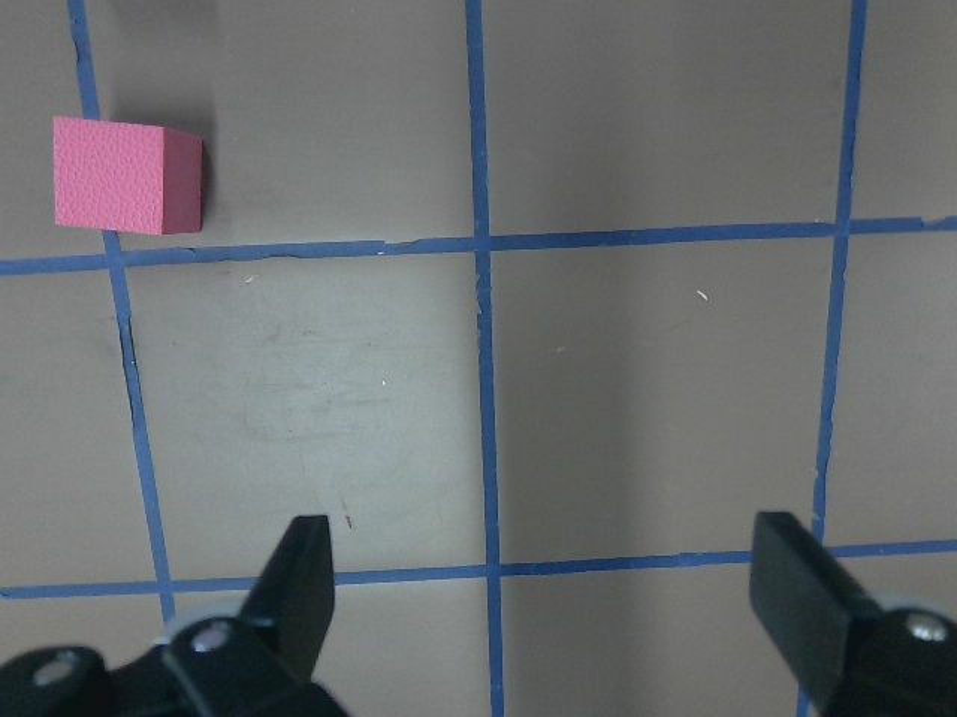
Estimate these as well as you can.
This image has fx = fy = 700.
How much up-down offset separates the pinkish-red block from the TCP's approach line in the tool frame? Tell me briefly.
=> Estimate: 8.8 cm up.
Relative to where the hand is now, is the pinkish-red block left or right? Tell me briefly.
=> Left for the pinkish-red block.
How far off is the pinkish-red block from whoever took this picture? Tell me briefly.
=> About 38.6 cm from the camera.
